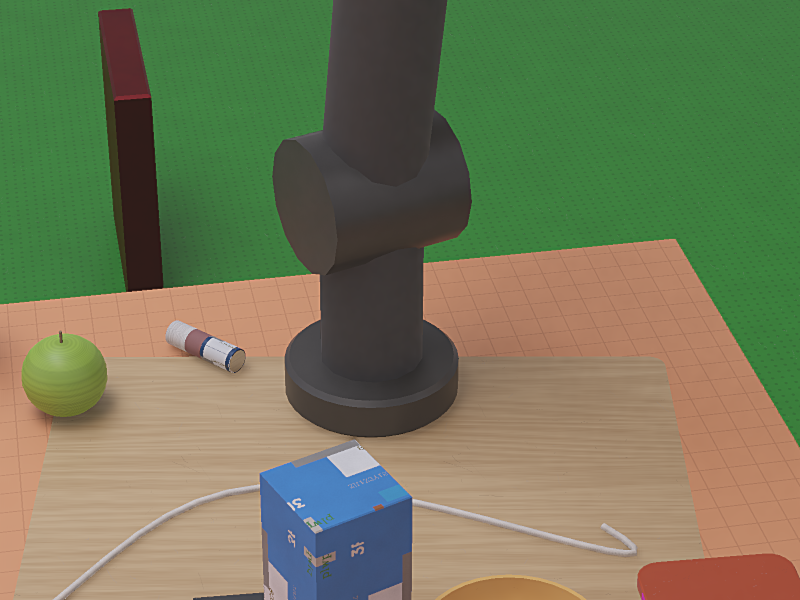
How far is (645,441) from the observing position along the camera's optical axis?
5.446 ft

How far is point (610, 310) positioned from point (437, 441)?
0.243 metres

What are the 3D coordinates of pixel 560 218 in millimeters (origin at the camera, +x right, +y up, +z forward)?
(249, 126, 3307)

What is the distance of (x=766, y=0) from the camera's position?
3999 mm

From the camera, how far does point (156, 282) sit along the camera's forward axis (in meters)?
3.039

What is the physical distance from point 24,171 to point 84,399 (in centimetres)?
182.6

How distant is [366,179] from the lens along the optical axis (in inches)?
61.48

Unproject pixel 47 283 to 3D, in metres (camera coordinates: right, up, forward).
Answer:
(-0.519, 0.024, 3.139)

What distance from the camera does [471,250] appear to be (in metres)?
3.225

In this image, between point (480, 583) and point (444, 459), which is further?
point (444, 459)

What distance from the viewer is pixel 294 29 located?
3.881m

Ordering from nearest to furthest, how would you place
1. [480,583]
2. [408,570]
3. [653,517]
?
[408,570]
[480,583]
[653,517]

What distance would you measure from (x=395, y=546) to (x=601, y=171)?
7.138 feet

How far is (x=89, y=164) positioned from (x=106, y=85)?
39.5 centimetres

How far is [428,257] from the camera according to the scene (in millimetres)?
3207

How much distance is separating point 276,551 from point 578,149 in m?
2.232

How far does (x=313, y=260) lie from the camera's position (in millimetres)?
1606

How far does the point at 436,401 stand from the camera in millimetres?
1667

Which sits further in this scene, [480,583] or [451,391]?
[451,391]

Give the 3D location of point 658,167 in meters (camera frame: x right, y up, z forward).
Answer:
(0.418, 0.214, 3.448)

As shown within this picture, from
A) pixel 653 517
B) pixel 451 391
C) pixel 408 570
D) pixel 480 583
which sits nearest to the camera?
pixel 408 570

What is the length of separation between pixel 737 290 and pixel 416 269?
157.5 centimetres
